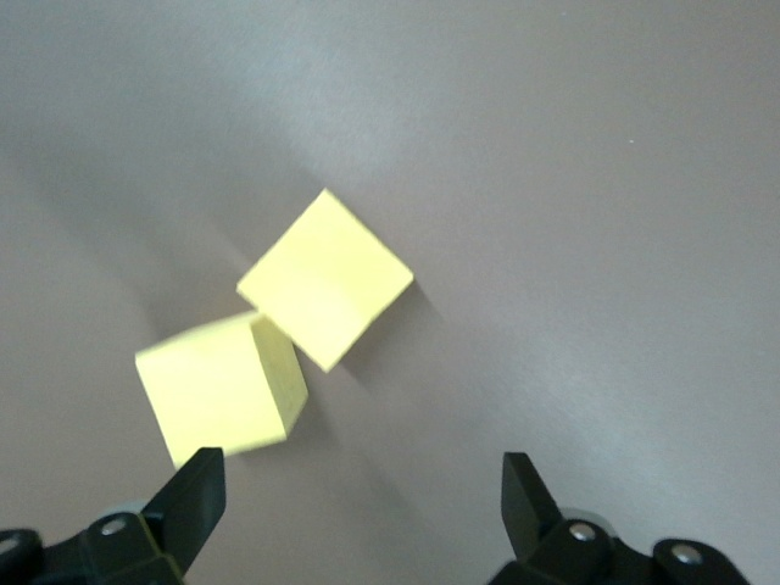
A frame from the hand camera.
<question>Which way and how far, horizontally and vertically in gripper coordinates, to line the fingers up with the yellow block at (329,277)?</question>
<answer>left 0.8 inches, up 2.6 inches</answer>
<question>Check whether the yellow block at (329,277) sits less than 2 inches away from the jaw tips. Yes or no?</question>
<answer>no</answer>
